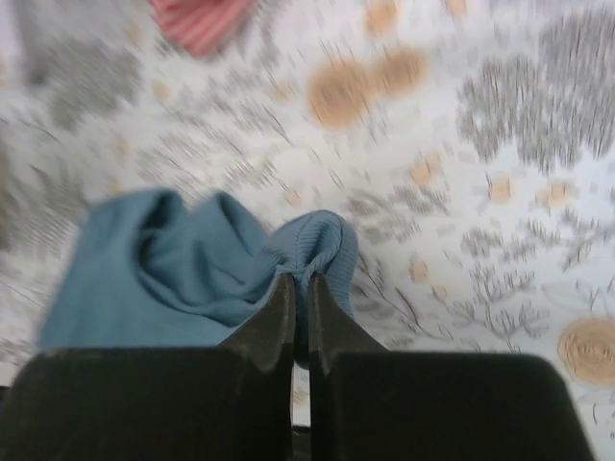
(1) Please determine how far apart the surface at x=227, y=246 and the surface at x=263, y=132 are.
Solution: That's roughly 8.8cm.
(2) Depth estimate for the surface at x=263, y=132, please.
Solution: The surface at x=263, y=132 sits about 27.8cm away.
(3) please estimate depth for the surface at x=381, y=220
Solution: Roughly 25.0cm from the viewpoint.
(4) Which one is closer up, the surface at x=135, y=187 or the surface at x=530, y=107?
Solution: The surface at x=530, y=107 is nearer the lens.
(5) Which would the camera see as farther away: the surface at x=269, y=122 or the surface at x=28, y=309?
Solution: The surface at x=28, y=309, it's more distant.
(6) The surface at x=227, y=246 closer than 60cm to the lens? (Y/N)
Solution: Y
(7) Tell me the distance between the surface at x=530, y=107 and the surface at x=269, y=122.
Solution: Just about 16.8cm.
